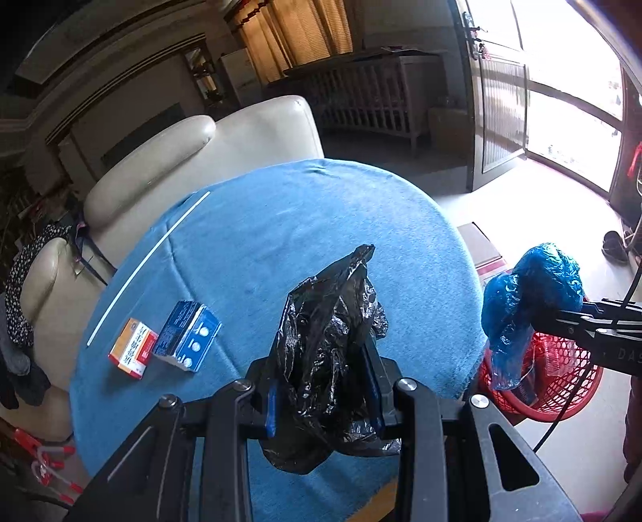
Distance from camera: which is greater, pixel (166,271) or pixel (292,408)? Tell me briefly.
Answer: My answer is pixel (166,271).
For pixel (384,299) and pixel (455,354), which is farther from the camera? Tell me briefly.
Answer: Pixel (384,299) is farther.
Which of pixel (181,266) or pixel (420,274) is the shorter distance from the camera? Tell me briefly.
Answer: The nearer one is pixel (420,274).
distance from camera to pixel (382,402)? No need to be exact. Tell me briefly.
Answer: It's about 72 mm away.
